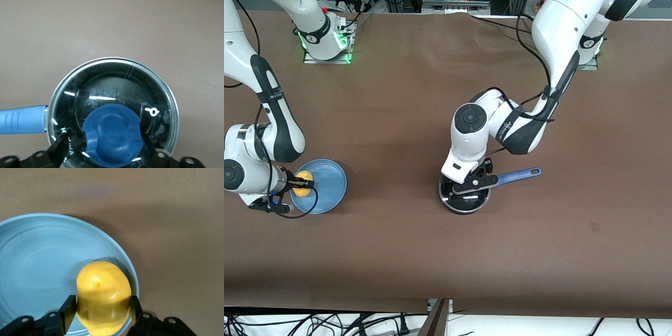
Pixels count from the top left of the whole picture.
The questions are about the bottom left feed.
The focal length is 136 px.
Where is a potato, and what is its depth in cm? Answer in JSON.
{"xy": [103, 302], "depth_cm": 13.6}
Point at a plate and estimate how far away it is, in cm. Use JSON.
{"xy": [42, 266], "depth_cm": 17.0}
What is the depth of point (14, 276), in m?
0.171
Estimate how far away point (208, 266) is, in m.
0.187
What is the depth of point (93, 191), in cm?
15.0
